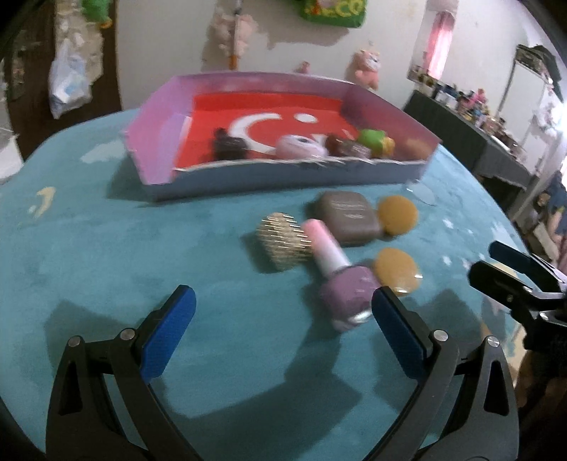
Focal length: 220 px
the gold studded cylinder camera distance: 5 inches.
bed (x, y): Not in frame.
